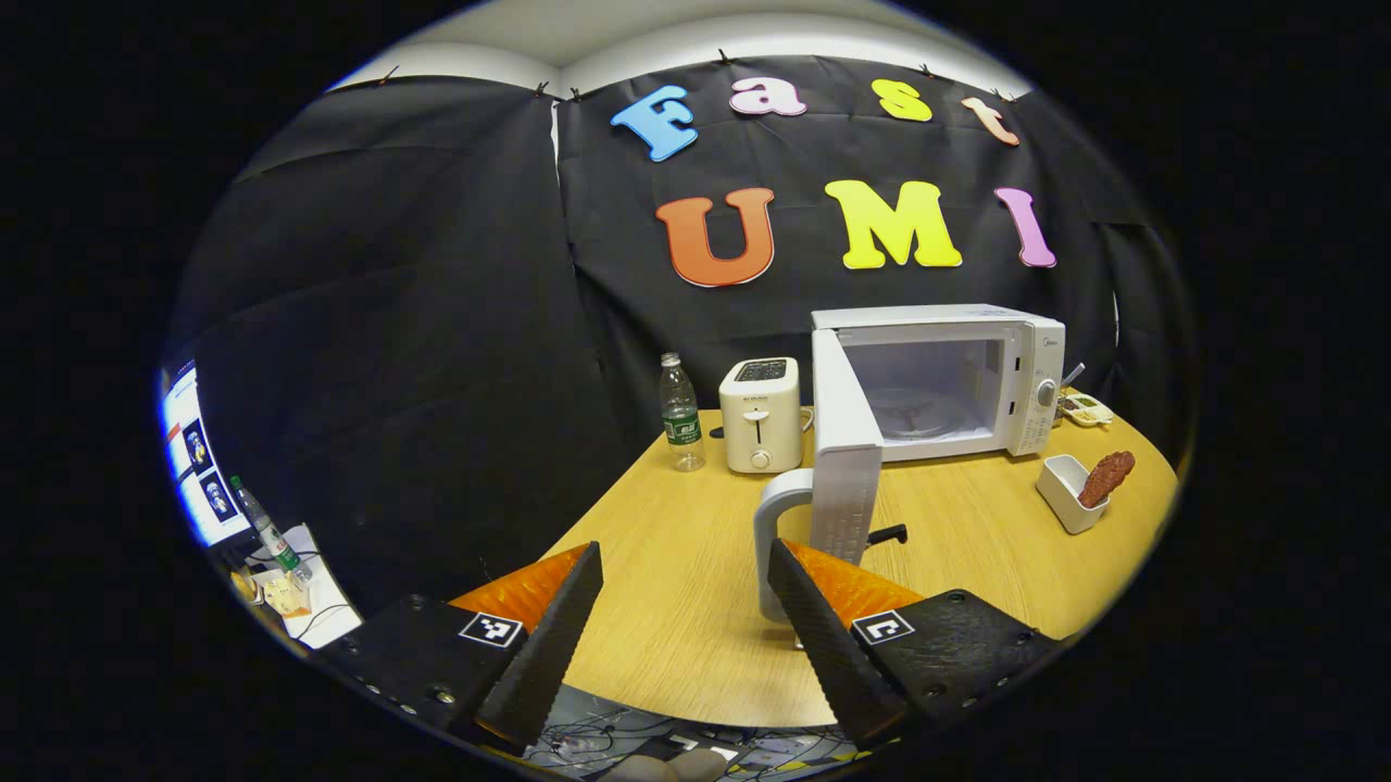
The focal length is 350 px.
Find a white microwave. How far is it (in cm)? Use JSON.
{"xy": [935, 376], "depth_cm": 53.5}
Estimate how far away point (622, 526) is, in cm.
43.2
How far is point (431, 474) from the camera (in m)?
0.607
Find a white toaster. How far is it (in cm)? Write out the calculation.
Pixel: (761, 392)
Edge pixels: (723, 418), (800, 414)
Size in pixels = sqrt((800 - 723)^2 + (418 - 414)^2) = 77 px
True size: about 11.4 cm
Distance from the camera = focal length * true size / size in pixels = 350 * 11.4 / 77 = 51.8 cm
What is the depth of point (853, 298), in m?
0.764
